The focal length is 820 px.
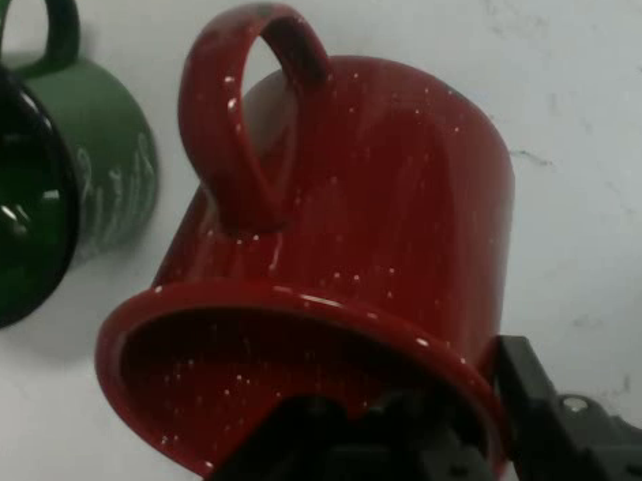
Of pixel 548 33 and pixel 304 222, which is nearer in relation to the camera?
pixel 304 222

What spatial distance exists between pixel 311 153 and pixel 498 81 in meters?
0.156

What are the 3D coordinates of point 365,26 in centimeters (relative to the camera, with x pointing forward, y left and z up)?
(29.9, -1.6, 7.8)

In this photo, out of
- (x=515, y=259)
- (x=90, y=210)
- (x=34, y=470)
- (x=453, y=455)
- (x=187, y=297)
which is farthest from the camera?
(x=34, y=470)

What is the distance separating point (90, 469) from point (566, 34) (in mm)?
271

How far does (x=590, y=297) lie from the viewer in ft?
1.007

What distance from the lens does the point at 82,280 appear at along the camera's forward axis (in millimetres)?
350

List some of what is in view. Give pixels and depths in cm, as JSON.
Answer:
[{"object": "green mug", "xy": [12, 192], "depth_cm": 33.4}, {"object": "red mug", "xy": [348, 274], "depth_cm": 13.8}]

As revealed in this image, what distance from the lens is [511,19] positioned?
11.33 inches

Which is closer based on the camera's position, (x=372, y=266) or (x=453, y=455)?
(x=453, y=455)

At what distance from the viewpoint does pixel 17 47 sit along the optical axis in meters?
0.328

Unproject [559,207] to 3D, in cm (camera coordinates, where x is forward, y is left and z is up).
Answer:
(30.1, -8.8, 1.2)

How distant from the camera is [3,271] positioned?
12.31 inches

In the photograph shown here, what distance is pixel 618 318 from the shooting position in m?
0.307

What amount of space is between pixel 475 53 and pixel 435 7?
0.85 inches

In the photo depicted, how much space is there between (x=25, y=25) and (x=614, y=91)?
223mm

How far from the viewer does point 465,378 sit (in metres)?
0.141

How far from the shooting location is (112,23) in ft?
1.044
